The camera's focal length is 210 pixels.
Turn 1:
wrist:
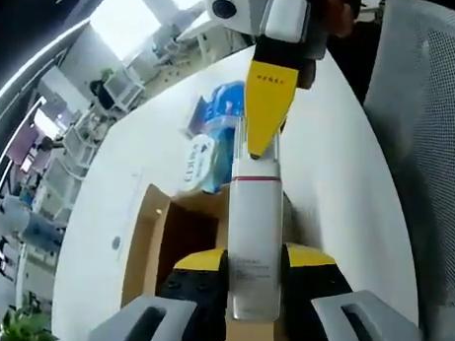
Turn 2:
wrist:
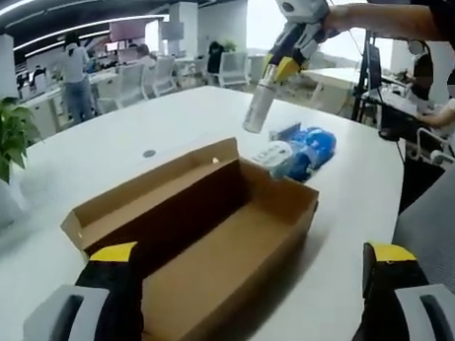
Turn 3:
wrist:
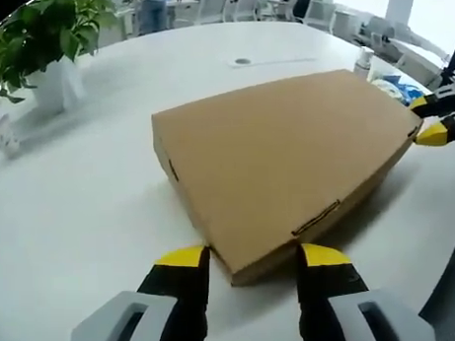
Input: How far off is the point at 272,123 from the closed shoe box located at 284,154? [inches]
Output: Around 1.4 inches
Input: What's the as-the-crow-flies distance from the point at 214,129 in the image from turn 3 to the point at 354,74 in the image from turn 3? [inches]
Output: Around 9.2 inches
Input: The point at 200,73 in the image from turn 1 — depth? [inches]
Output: Around 30.6 inches
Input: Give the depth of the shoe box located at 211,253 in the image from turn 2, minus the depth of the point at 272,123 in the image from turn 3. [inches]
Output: 5.3 inches
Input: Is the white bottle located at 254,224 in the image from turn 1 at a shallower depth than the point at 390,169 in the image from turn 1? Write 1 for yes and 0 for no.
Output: 1
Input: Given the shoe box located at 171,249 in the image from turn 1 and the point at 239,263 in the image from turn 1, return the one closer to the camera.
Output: The point at 239,263 in the image from turn 1
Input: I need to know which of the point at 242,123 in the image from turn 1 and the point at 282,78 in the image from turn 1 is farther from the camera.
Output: The point at 242,123 in the image from turn 1
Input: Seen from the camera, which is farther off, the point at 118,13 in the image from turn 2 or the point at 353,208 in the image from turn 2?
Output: The point at 118,13 in the image from turn 2
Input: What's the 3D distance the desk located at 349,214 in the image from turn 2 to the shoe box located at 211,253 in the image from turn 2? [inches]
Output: Around 10.3 inches
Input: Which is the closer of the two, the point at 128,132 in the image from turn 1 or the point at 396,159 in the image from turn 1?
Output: The point at 396,159 in the image from turn 1
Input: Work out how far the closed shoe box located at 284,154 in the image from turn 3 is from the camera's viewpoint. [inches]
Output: Around 5.5 inches
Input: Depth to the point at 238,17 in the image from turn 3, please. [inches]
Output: Around 90.2 inches
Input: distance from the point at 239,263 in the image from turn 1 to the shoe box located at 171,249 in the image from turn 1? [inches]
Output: Around 7.5 inches
